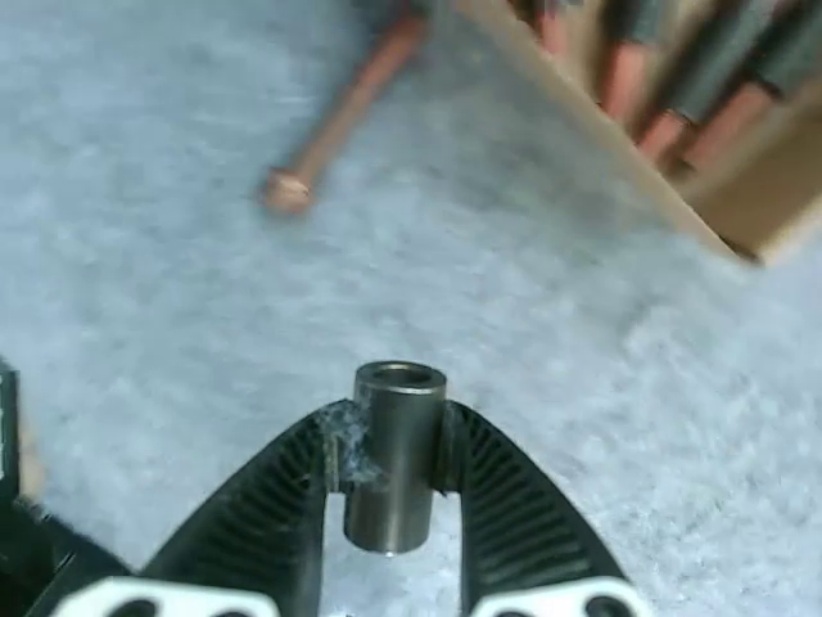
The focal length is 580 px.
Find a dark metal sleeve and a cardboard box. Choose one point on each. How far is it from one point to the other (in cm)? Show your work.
Dark metal sleeve: at (398, 395), depth ≈ 11.1 cm
Cardboard box: at (752, 206), depth ≈ 17.6 cm
Offset across the image ≈ 11.4 cm
Depth offset = 17.6 - 11.1 = 6.5 cm
Total distance = √(offset across the image² + depth offset²) = √(11.4² + 6.5²) = 13.1 cm
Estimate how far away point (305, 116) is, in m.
0.196
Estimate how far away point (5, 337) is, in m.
0.222
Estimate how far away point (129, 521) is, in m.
0.250
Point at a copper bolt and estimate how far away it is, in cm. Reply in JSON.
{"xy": [289, 187], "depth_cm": 19.2}
